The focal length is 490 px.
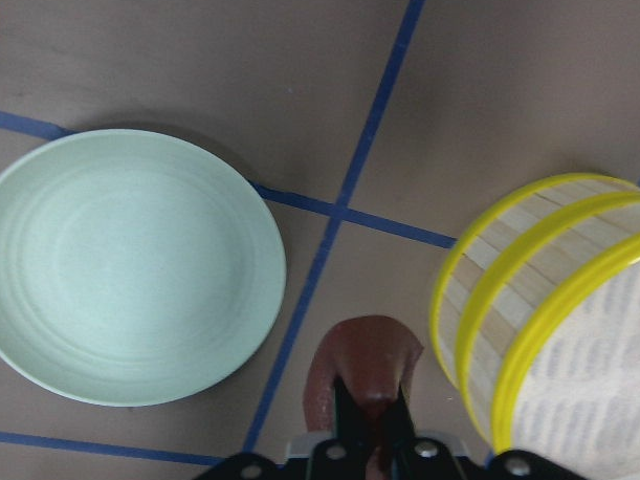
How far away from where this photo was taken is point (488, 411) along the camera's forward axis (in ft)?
1.085

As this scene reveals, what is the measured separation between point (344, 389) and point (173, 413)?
11.50 inches

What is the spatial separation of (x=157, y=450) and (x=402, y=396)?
33.1 cm

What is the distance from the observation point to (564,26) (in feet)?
1.129

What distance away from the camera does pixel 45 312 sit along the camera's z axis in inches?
13.41

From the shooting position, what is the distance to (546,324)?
0.947 ft

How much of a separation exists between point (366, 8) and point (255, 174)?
0.132 metres

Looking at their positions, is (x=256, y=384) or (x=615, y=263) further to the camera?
(x=256, y=384)

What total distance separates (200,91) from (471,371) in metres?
0.270

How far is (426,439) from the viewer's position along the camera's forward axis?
11.8cm

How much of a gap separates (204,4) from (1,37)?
0.119 m

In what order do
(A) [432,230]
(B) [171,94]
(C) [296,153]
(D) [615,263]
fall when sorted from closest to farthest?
(D) [615,263] < (B) [171,94] < (C) [296,153] < (A) [432,230]

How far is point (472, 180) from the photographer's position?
0.374 metres

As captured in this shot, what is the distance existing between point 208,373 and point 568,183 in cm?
30.3

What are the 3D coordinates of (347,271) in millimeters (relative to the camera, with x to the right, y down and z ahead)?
(21, 25, 382)

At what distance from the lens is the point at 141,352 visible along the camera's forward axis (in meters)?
0.364

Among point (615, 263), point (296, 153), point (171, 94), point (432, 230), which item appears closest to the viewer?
point (615, 263)

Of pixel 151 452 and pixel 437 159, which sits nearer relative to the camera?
pixel 437 159

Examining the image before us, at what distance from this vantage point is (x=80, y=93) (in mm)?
303

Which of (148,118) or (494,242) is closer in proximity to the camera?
(148,118)

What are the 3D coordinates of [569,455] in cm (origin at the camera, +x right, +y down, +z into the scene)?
(18.6, 16.1, 35.9)

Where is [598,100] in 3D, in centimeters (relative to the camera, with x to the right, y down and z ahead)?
(21.4, -10.8, 36.9)

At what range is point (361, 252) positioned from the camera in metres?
0.378
